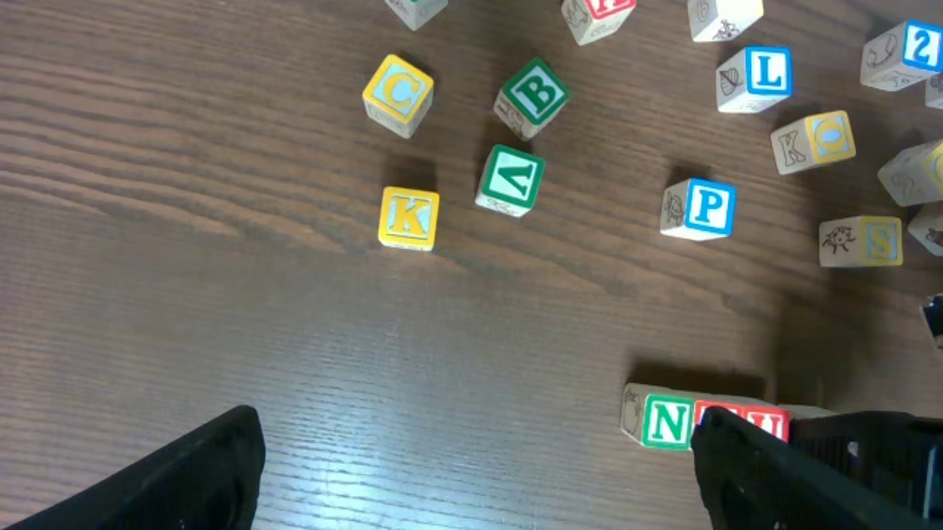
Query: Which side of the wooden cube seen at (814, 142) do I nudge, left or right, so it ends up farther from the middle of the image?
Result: left
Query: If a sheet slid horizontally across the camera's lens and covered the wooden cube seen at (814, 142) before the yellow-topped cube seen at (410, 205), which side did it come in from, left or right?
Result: right
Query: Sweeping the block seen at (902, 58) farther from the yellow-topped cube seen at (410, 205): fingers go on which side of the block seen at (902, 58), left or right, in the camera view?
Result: left
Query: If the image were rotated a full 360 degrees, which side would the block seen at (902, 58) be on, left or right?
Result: right
